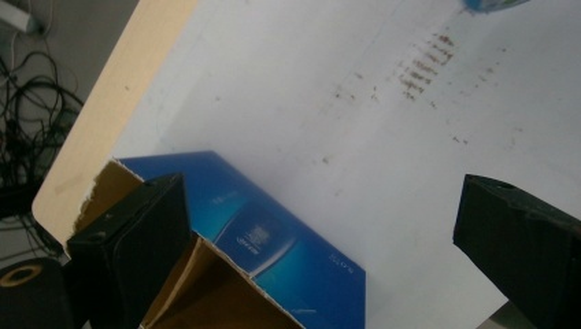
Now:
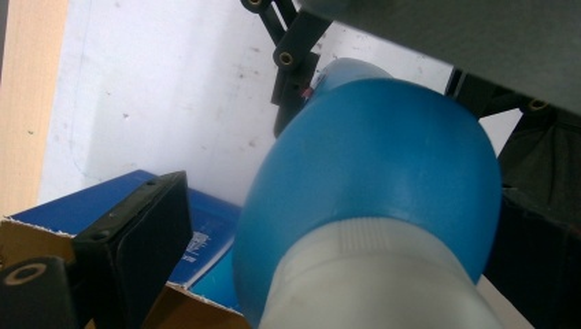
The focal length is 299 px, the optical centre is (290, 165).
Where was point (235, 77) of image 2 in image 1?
[330, 95]
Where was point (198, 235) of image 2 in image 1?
[259, 230]
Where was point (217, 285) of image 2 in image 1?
[276, 284]
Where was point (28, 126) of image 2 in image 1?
[127, 82]
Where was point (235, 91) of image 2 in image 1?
[326, 107]
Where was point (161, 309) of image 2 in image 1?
[198, 287]
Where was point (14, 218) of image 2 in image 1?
[121, 162]
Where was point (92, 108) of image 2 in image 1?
[190, 84]
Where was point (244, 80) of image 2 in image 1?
[339, 100]
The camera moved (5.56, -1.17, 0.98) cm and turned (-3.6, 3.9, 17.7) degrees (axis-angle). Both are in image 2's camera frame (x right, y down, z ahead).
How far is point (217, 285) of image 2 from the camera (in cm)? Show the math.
In image 1: (276, 284)
Lens distortion: small
With the camera's turn undone = (276, 284) rotated by (3.6, -3.9, -17.7) degrees = (290, 265)
Parallax in x = 290 − 217 = 73 px
Pixels from centre = 290 − 290 = 0 px
Depth = (focal length × move right − pixels from centre × move ahead) ÷ parallax = (299 × 5.56 − 0 × 0.98) ÷ 73 = (1662.44 − 0) ÷ 73 = 1662.44 ÷ 73 = 22.8 cm
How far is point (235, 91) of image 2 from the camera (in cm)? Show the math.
In image 1: (326, 107)
Lens distortion: small
With the camera's turn undone = (326, 107) rotated by (3.6, -3.9, -17.7) degrees = (284, 83)
Parallax in x = 284 − 235 = 49 px
Pixels from centre = 284 − 290 = -6 px
Depth = (focal length × move right − pixels from centre × move ahead) ÷ parallax = (299 × 5.56 − (-6) × 0.98) ÷ 49 = (1662.44 − (-5.88)) ÷ 49 = 1668.32 ÷ 49 = 34.0 cm
